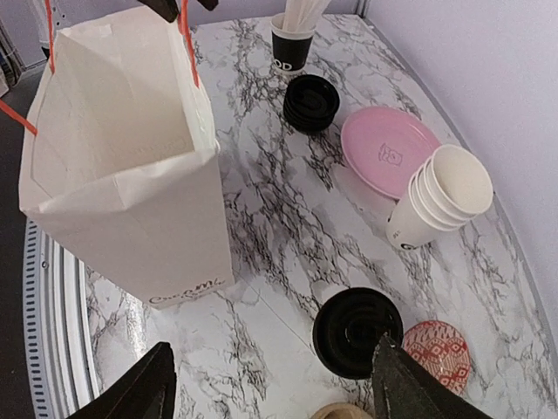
The bag near <120, 179> lies ahead of the gripper tips, along the gripper axis, by 6.4 cm.
In gripper coordinates, the vertical delta from the gripper's pointing axis to the bag near <120, 179> is 4.2 cm up.
Lining my fingers up with the bag near <120, 179> takes a sideways move of 7.4 cm left.
